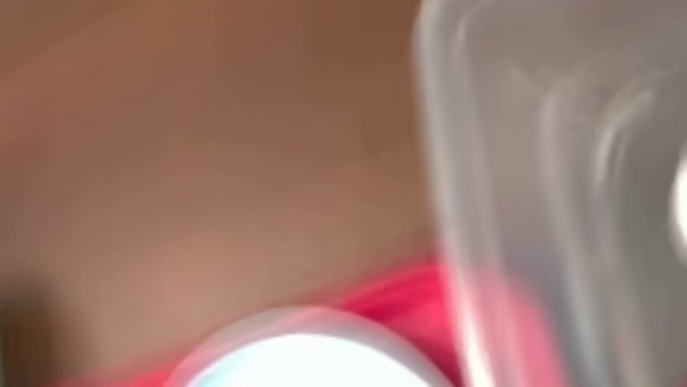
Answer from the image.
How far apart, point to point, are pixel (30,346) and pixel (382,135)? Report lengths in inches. Roughly 9.0 inches.
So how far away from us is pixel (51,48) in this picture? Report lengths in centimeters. Roughly 50.5 centimeters.
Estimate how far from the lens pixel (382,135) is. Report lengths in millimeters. Roughly 378 millimeters.
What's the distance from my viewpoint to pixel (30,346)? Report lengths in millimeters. Roughly 476 millimeters.
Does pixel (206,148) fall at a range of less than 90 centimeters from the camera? Yes.
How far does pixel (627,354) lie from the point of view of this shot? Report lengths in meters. Roughly 0.295 meters.
